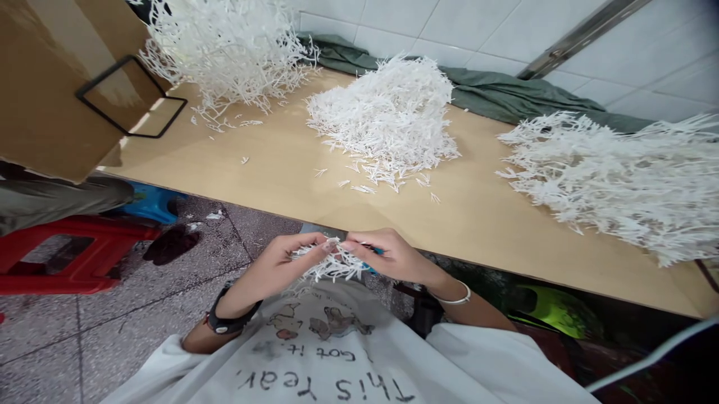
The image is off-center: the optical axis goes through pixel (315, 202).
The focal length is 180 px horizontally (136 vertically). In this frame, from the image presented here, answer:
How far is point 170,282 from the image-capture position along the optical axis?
0.854 meters

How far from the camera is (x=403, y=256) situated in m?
0.183

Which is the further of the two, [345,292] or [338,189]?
[345,292]

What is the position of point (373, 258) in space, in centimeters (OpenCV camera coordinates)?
(6.1, 7.8, 18.4)

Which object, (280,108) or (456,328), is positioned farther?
(280,108)

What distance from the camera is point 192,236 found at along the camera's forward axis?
3.110 feet

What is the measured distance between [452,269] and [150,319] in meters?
1.572

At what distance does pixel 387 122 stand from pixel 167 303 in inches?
48.38

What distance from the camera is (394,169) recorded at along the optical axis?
1.121ft

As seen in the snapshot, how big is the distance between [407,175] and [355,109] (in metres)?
0.188

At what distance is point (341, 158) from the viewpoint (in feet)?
1.123

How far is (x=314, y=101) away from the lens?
396mm

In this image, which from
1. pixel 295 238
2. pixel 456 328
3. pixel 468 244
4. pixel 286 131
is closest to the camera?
pixel 295 238

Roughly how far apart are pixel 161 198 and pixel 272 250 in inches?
41.05

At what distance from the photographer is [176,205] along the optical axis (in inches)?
42.63

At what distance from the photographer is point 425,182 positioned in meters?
0.341

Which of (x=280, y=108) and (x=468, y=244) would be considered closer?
(x=468, y=244)

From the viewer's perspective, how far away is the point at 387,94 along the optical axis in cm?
29.8

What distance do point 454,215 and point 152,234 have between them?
126.1cm

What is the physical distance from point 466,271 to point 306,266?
1397 millimetres

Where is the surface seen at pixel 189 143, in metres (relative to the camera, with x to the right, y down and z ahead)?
(-0.227, -0.139, 0.318)

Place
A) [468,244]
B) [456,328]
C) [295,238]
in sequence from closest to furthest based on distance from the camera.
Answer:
[295,238] < [456,328] < [468,244]

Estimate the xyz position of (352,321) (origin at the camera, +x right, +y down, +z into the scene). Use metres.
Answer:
(0.057, 0.234, 0.262)
